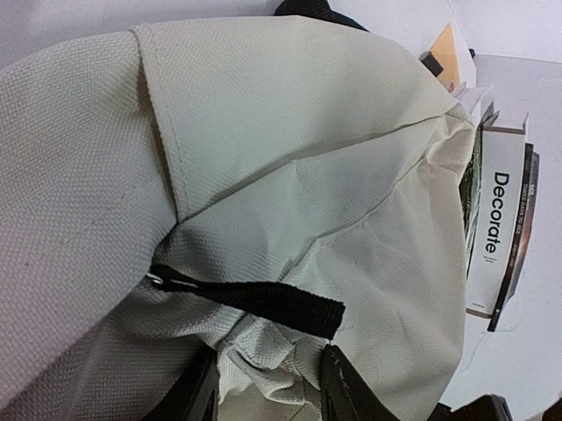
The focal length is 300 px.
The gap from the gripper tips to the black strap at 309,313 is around 3.1 cm.
